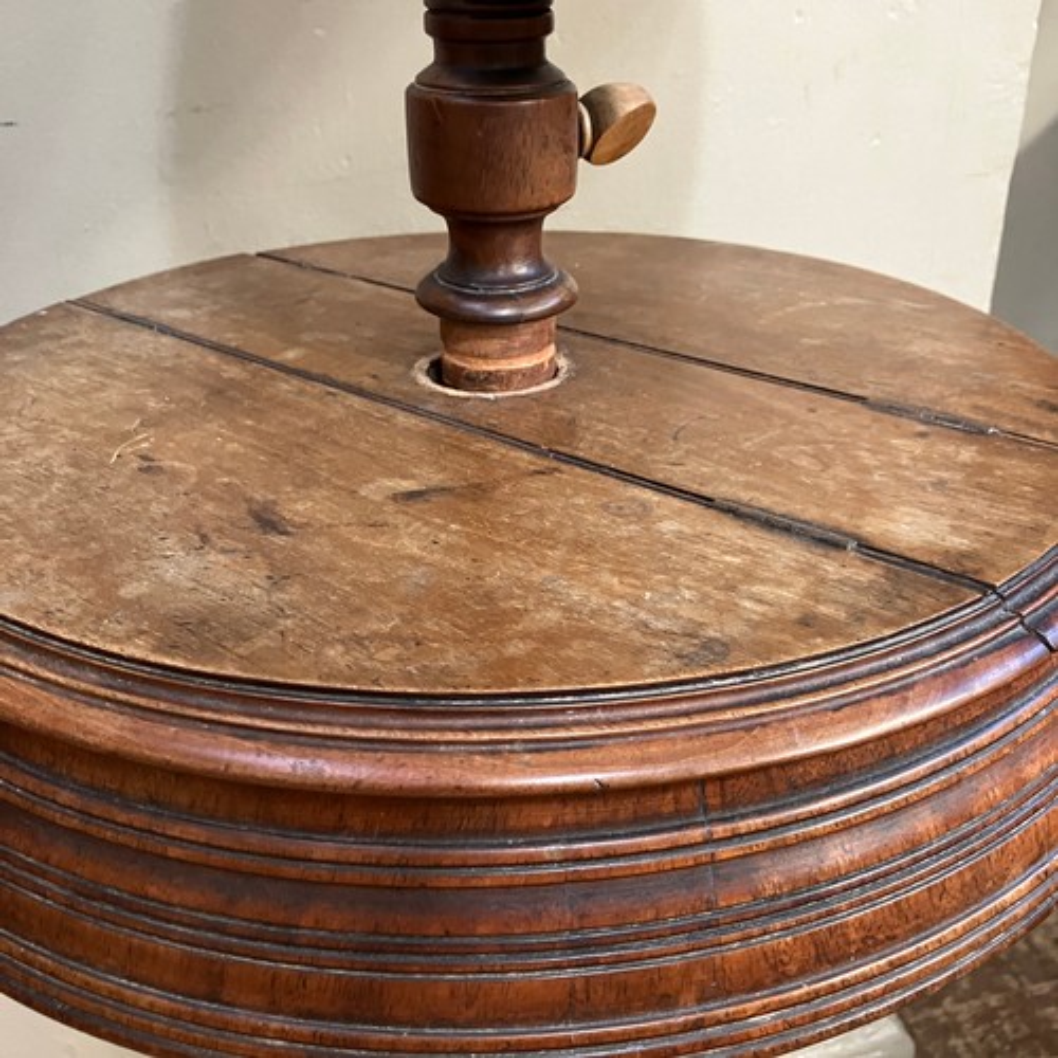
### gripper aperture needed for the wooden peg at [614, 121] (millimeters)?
Roughly 32mm.

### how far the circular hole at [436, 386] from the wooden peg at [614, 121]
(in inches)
~4.4in

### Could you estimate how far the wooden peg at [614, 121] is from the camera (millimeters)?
Depth: 726mm.

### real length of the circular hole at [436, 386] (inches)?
around 2.2in

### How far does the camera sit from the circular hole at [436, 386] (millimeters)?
Approximately 746mm.

